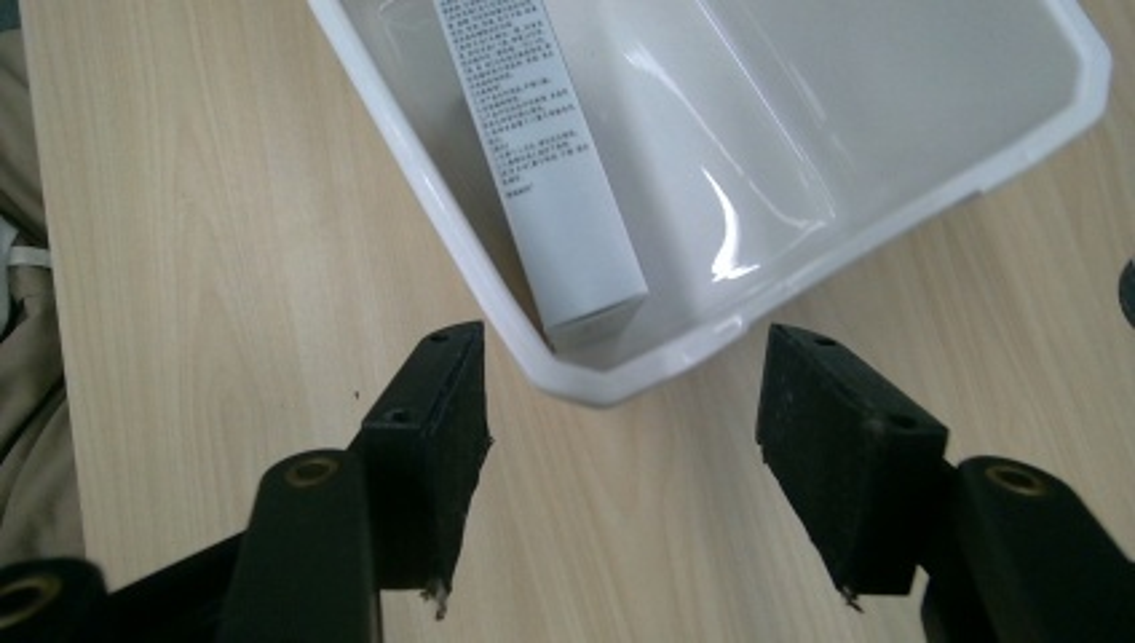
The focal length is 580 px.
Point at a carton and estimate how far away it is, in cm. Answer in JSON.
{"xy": [550, 172], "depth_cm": 19.0}
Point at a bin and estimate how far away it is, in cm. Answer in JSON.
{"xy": [938, 148], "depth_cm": 22.5}
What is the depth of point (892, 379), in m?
0.274
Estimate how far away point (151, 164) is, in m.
0.280
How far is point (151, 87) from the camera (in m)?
0.285
